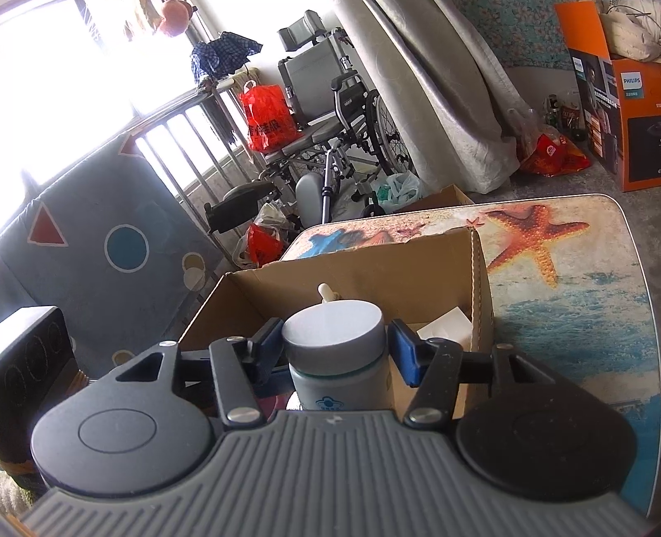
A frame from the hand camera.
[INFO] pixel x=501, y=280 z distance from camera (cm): 31.3
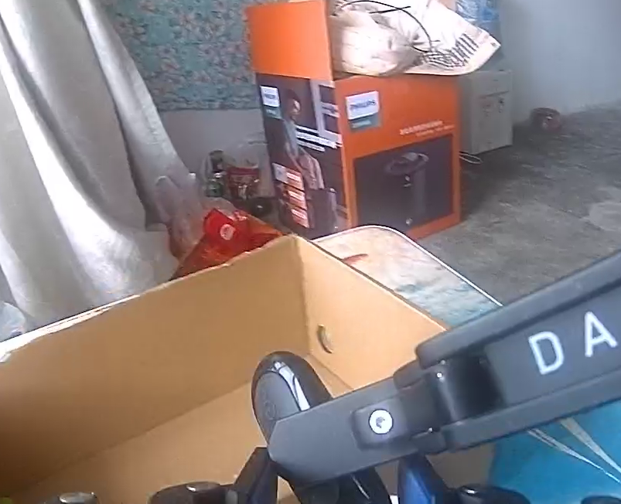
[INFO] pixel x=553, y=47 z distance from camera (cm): 259.4
